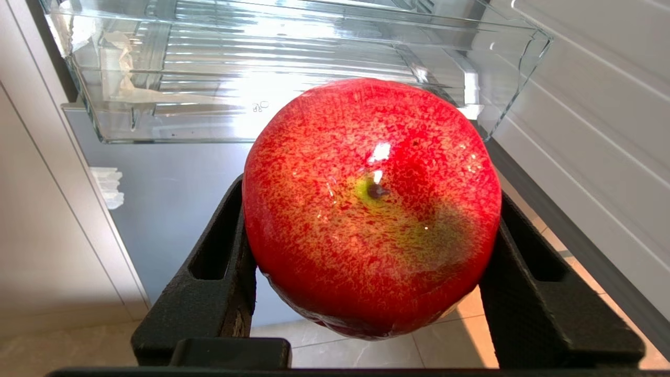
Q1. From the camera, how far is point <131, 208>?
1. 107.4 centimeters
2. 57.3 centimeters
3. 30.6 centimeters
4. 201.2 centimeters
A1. 2

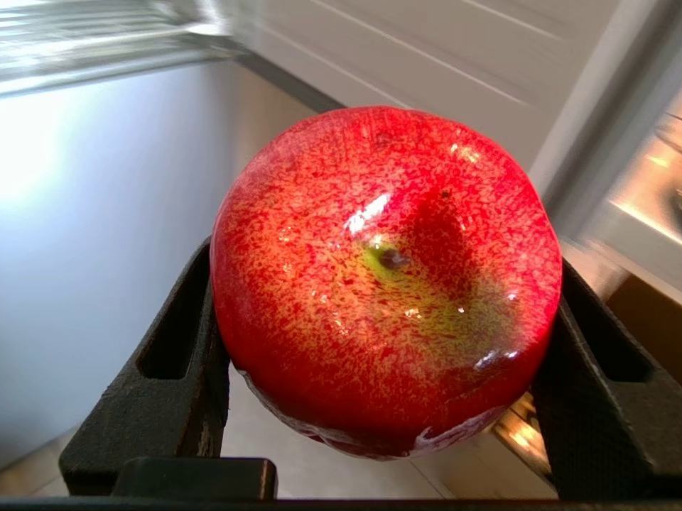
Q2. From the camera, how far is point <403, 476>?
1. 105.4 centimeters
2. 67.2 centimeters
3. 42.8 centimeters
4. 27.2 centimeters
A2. 1

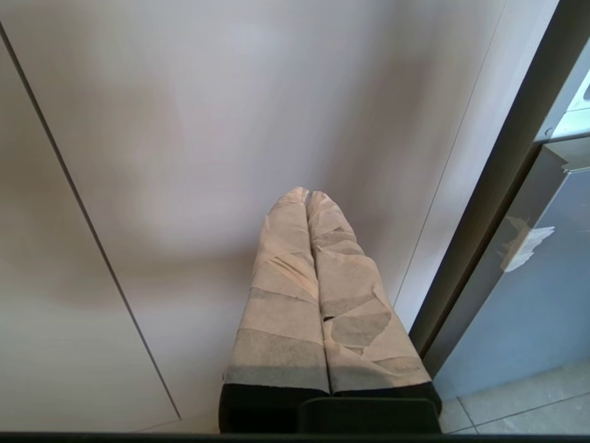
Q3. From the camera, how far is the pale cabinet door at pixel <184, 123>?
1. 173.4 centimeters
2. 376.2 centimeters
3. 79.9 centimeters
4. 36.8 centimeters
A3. 4

